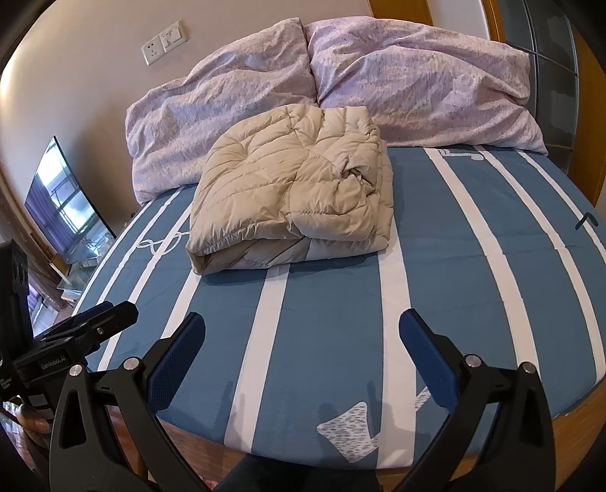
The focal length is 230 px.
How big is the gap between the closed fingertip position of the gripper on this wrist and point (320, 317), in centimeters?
8.7

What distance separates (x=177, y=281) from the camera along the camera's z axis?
1.007ft

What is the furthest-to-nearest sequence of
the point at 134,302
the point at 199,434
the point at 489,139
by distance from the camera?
the point at 489,139, the point at 134,302, the point at 199,434

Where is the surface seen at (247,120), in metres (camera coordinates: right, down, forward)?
(-0.100, -0.229, 0.374)

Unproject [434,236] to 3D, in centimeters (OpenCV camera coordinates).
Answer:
(15.1, -1.1, 23.8)

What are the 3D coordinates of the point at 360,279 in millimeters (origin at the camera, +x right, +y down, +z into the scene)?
(58, 34, 227)

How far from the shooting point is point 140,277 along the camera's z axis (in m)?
0.34

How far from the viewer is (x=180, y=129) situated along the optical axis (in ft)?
1.69

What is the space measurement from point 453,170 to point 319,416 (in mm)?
403

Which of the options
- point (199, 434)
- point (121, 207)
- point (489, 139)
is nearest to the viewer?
point (199, 434)

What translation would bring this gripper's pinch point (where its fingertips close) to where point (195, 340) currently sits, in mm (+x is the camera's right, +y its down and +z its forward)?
(-50, 7, -36)

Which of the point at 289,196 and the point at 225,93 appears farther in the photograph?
the point at 225,93

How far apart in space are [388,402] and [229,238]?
21.5 centimetres

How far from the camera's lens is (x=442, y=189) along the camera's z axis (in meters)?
0.30

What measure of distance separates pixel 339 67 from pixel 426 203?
0.33 m

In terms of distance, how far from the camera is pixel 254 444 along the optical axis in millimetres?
134

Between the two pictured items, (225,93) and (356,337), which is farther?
(225,93)

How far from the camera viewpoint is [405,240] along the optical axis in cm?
24.7

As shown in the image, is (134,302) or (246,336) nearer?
(246,336)

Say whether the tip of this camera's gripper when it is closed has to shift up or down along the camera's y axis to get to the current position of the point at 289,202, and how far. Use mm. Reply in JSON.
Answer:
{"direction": "up", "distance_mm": 79}

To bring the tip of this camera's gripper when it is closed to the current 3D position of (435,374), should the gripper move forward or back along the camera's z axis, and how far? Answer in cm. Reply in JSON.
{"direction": "back", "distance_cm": 6.3}

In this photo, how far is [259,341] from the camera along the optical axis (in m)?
0.21

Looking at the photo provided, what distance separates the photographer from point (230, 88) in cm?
43.7

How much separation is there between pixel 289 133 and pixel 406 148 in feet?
0.84

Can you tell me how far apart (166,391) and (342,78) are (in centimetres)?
54.7

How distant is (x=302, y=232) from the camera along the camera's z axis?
231mm

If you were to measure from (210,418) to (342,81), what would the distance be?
592 mm
